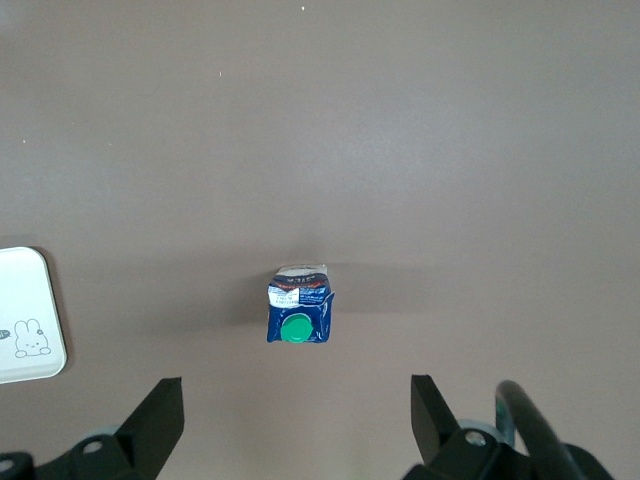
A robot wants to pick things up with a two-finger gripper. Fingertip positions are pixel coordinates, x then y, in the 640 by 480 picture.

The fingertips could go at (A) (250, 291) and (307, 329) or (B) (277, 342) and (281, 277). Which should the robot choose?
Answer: B

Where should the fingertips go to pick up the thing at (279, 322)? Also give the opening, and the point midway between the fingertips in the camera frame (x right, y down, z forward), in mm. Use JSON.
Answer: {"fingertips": [[262, 309], [339, 312]], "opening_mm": 89, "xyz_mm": [-25, 80, 446]}

